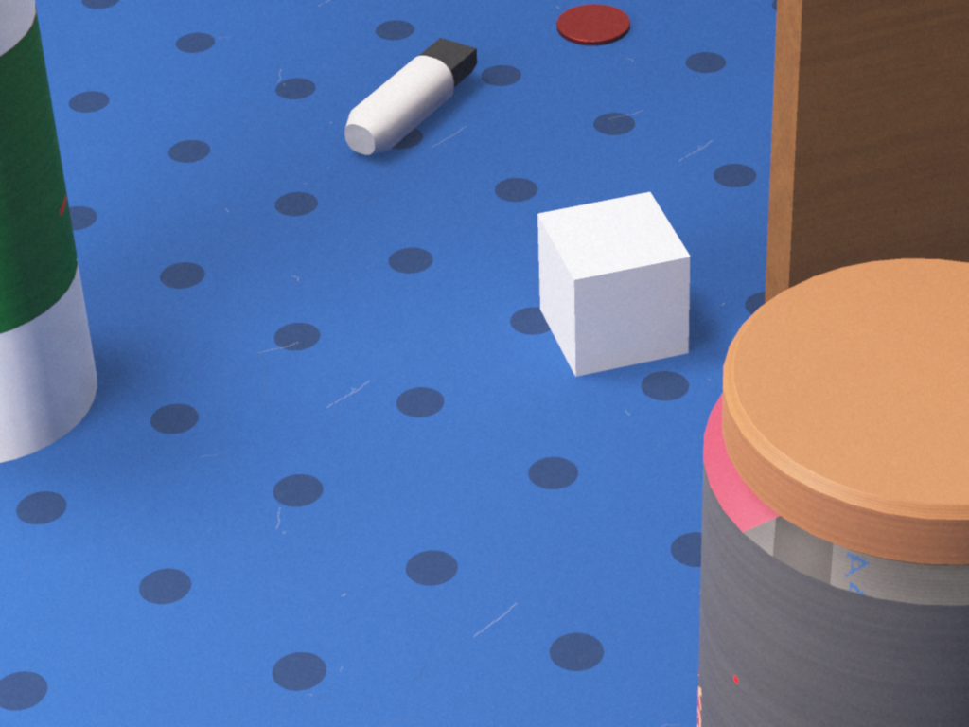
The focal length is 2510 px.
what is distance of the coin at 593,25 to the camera 816 mm
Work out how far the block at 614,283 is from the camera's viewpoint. 659 mm
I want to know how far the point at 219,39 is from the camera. 821 mm
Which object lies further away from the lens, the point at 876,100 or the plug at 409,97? The plug at 409,97
